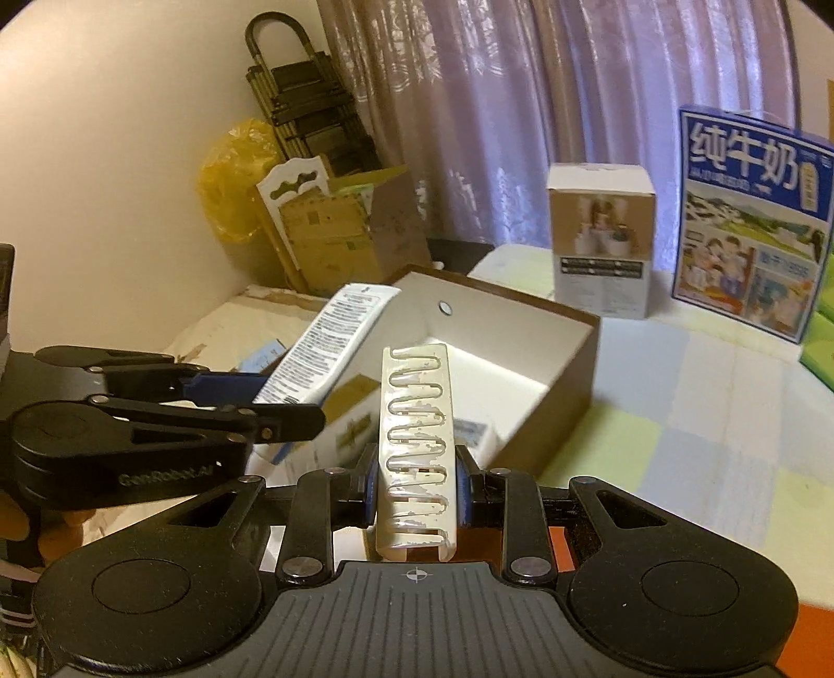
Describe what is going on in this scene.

A black gripper holds a pale, slotted piece upright in front of an open box, while another black gripper on the left holds a white packet with printed text. Behind them are a table with a pastel checked cloth and some cartons on it, a patterned curtain, and a corner with a folded step stool and a cardboard box.

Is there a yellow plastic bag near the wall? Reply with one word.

Yes

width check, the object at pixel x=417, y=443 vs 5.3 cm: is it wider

no

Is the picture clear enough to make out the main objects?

Yes, the main objects are easy to make out, though fine detail is a little soft.

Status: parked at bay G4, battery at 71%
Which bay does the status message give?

Bay G4

